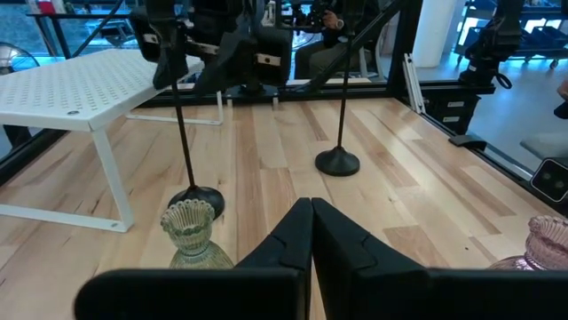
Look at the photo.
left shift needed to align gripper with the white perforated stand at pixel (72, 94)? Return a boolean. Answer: True
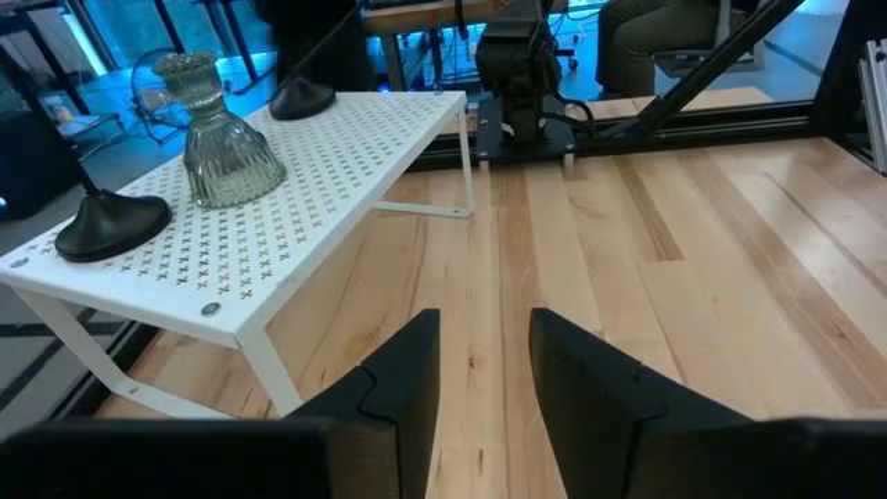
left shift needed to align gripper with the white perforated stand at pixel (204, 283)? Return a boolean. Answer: True
